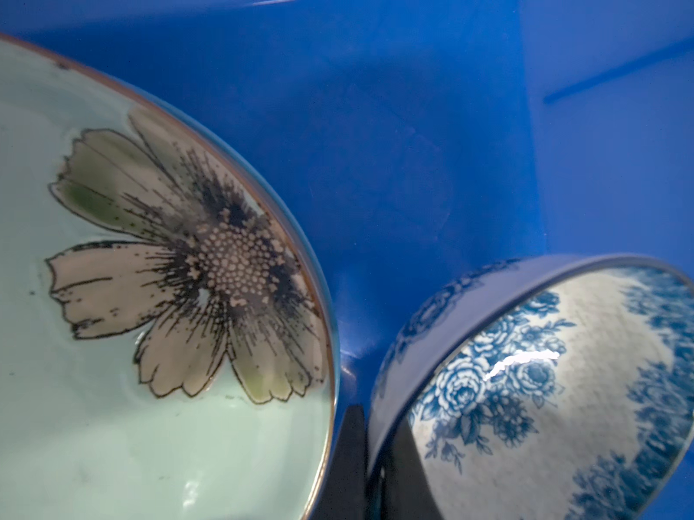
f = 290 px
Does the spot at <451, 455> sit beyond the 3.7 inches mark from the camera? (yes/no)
yes
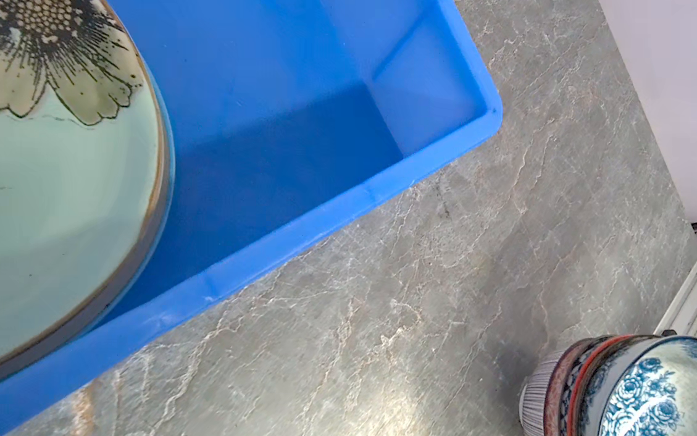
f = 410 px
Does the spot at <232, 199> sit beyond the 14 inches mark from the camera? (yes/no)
no
